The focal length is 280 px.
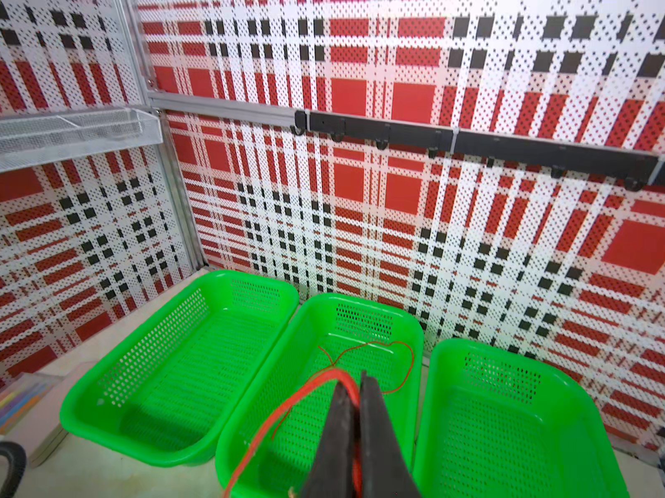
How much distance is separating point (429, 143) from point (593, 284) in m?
0.345

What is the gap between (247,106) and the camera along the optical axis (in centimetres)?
56.8

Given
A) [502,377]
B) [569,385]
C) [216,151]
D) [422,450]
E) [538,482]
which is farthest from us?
[216,151]

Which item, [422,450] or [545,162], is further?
[422,450]

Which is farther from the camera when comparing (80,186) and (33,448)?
(80,186)

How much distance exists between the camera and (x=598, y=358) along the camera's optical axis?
466 mm

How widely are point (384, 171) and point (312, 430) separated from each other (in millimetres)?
458

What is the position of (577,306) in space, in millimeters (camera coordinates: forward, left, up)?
(449, -424, -93)

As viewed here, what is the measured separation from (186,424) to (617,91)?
796mm

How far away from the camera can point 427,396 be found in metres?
0.444

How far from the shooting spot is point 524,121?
37.1 centimetres

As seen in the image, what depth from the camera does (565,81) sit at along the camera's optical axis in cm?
33.0

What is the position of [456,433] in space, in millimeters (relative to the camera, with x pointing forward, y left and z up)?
(487, -224, -308)

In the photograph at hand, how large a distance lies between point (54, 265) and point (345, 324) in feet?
2.123

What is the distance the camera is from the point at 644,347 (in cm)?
41.8

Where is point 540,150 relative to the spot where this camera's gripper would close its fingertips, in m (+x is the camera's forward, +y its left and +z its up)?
(0.250, -0.269, 0.172)

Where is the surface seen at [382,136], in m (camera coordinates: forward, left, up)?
(0.443, -0.082, 0.171)

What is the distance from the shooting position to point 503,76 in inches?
14.19

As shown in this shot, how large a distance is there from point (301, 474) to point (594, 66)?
67.1 centimetres

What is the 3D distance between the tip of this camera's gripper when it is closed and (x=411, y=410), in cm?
40.1

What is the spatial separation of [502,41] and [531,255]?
313mm

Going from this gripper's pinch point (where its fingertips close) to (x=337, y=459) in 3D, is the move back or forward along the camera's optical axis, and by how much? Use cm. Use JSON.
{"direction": "back", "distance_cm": 3.2}

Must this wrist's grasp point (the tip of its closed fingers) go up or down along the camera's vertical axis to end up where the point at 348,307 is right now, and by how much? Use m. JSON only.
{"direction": "down", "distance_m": 0.077}

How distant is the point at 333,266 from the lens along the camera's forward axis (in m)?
0.713

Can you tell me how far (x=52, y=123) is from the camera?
1.871 feet

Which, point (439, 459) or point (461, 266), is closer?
point (439, 459)

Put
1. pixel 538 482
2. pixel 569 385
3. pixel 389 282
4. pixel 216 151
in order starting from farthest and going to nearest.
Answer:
pixel 216 151 > pixel 389 282 > pixel 569 385 > pixel 538 482
